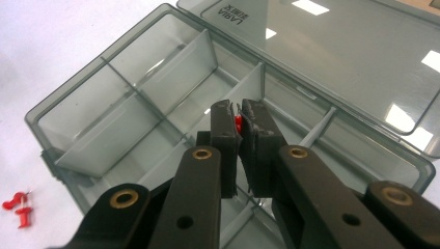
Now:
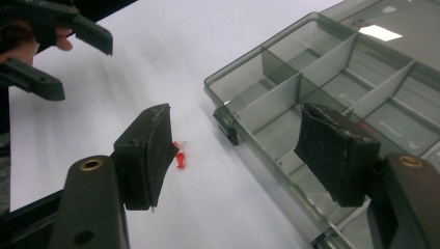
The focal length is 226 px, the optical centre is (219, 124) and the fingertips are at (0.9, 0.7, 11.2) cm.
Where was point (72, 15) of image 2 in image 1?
out of view
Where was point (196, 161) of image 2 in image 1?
[48, 212]
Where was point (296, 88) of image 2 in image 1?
[147, 106]
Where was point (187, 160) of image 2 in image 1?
[36, 213]
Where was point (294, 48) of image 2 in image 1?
[164, 45]
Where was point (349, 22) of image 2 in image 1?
[216, 11]
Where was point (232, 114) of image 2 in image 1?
[54, 161]
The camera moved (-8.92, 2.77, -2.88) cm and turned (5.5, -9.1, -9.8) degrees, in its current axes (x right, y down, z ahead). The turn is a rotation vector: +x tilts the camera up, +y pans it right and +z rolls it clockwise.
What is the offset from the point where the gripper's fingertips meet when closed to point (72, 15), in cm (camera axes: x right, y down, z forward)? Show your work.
Match in image 1: out of view, so can't triangulate
Depth by eye ≈ 21.2 cm
Right of the camera ≈ -14.0 cm
Down from the camera ≈ -10.4 cm
From the fingertips = (right, down, depth) - fingertips = (-14.0, -10.4, 21.2) - (0.9, 0.7, 11.2) = (-14.9, -11.1, 10.0) cm
If I closed now, would that point be between the fingertips? no
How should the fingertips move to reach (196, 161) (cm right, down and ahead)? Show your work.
Match in image 1: (48, 212)
Lens distortion: small
Without the rotation = (48, 212) rotated by (-5.5, 9.1, 9.8) degrees = (81, 201)
Parallax in x = 81 - 196 = -115 px
Pixels from centre = 81 - 219 = -138 px
Depth = (focal length × move right - pixels from centre × move ahead) / parallax = (226 × (-8.92) - (-138) × (-2.88)) / (-115) = (-2015.92 - 397.44) / (-115) = -2413.36 / (-115) = 21.0 cm
Right of the camera = (x - centre x) × depth / focal length = (196 - 219) × 21.0 / 226 = -2.1 cm
Down from the camera = (y - centre y) × depth / focal length = (161 - 124) × 21.0 / 226 = 3.4 cm
From the fingertips = (right, down, depth) - fingertips = (-2.1, 3.4, 21.0) - (0.9, 0.7, 11.2) = (-3.0, 2.7, 9.8) cm
If I closed now, would that point be between the fingertips? no
